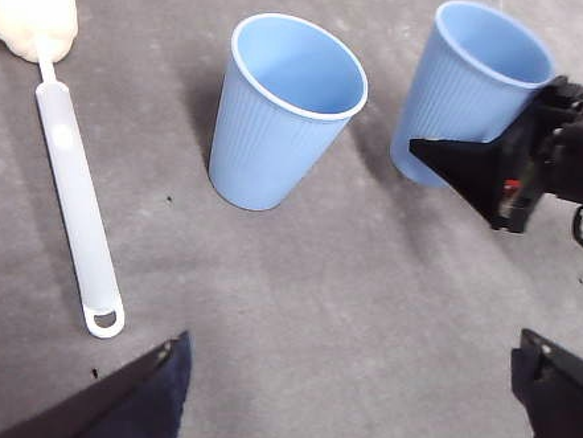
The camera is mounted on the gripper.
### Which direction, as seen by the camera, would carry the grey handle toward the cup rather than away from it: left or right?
Right.

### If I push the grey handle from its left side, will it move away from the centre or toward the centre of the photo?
Toward the centre.

